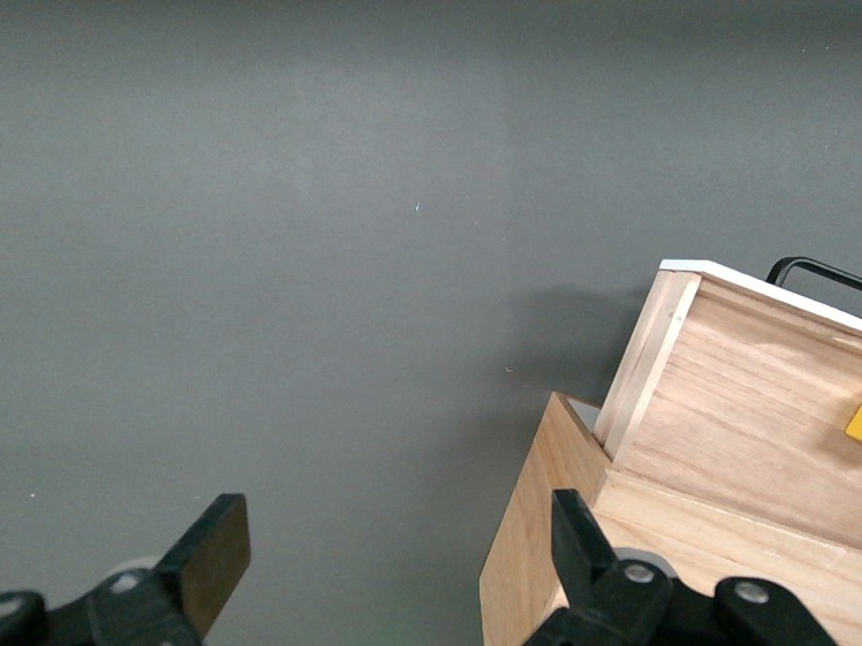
The camera is separated from the black handle at (783, 268) by 41 cm.
The black handle at (783, 268) lies to the gripper's right.
